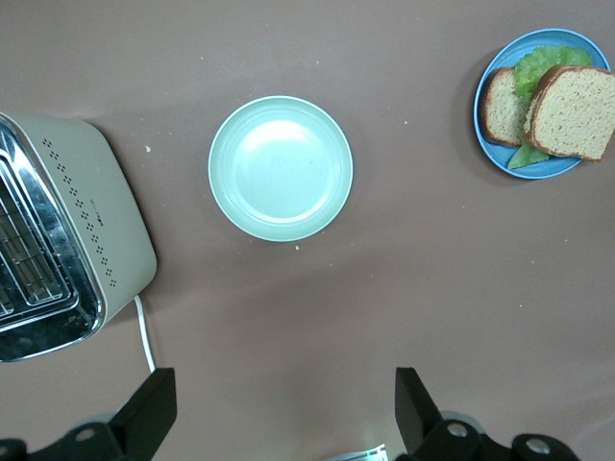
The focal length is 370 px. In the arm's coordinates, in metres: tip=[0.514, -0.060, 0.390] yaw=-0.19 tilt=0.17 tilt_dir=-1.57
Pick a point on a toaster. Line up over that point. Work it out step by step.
Toaster: at (78, 256)
Spot straight below the gripper: (294, 209)
Offset right in the picture: about -0.215 m
Offset up in the picture: about -0.010 m
Picture right, in the arm's axes = (cos(yaw), sin(yaw)) = (cos(-0.19), sin(-0.19)) = (0.982, -0.189)
Picture up, in the arm's axes = (-sin(yaw), cos(yaw)) = (0.189, 0.982)
Move = offset right * picture right + offset up * picture up = -0.215 * (0.982, -0.189) + (-0.010) * (0.189, 0.982) = (-0.213, 0.031) m
New position = tip + move = (0.514, -0.060) + (-0.213, 0.031) = (0.301, -0.029) m
Length of the move = sqrt((-0.213)^2 + 0.031^2) = 0.215 m
Lined up already (within 0.02 m)? 0.215 >= 0.02, so no
